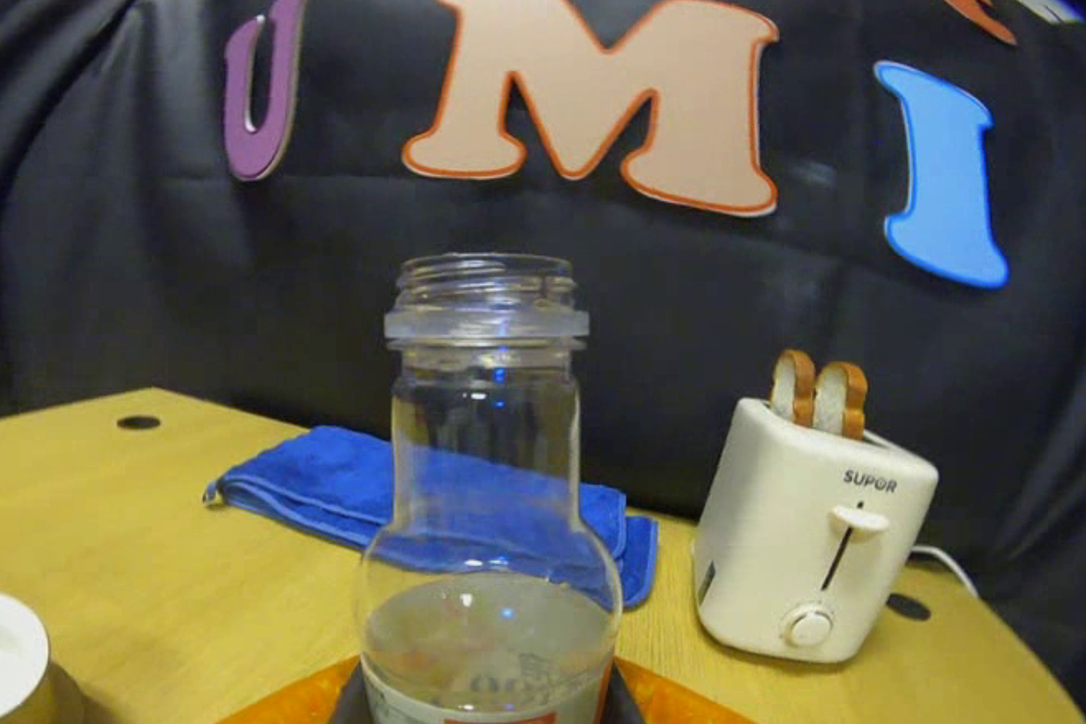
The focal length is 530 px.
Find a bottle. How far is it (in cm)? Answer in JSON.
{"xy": [490, 573], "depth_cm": 9.5}
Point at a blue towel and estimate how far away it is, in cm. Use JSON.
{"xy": [315, 482], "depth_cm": 43.6}
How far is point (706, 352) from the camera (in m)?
0.47
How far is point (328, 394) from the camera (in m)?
0.61
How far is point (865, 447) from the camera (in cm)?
26.1
